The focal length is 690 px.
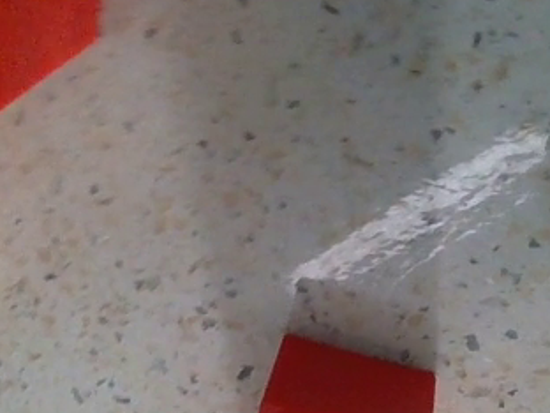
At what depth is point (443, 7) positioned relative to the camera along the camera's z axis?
3.91 inches

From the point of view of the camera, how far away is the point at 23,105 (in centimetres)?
12.4

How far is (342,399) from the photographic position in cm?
12.5

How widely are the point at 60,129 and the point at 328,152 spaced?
0.158 ft

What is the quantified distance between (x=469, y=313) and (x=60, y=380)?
3.80 inches

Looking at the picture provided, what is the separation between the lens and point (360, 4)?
0.102 metres

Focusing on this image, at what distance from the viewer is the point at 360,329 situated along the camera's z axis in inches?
5.23

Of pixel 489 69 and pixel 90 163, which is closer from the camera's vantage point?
pixel 489 69

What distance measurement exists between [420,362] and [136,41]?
0.259 feet

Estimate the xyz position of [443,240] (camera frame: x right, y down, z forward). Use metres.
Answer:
(0.029, 0.006, 0.118)

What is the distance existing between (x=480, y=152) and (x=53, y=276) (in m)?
0.089

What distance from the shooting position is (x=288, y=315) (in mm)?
135

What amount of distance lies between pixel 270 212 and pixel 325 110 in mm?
22

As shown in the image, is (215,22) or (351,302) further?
(351,302)

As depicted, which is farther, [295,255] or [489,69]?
[295,255]

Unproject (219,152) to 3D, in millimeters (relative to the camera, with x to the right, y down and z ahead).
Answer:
(-9, -9, 120)

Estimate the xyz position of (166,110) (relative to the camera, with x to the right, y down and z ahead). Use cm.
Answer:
(-1.8, -1.6, 11.8)

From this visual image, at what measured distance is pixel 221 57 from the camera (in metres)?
0.111

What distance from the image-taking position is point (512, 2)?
0.318ft

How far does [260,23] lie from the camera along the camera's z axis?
0.107m
